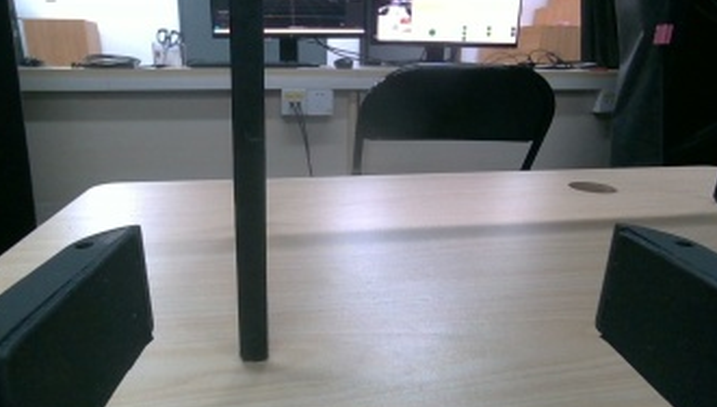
Query: Estimate the camera's range to the black stand leg near (x=248, y=167). Answer in meters. Format: JSON
Result: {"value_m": 0.13}
Query: Along the viewing direction, how far away is point (x=35, y=98) in meters? Format: JSON
Result: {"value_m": 1.36}
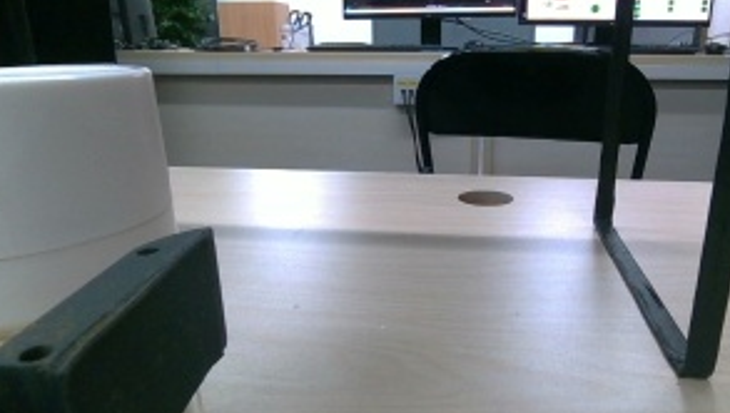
Query: Estimate the camera's range to the small jar near (x=31, y=222). Answer in meters. Format: JSON
Result: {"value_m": 0.12}
Query: Along the viewing direction, how far away is point (x=419, y=274) in meters? Format: JSON
Result: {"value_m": 0.34}
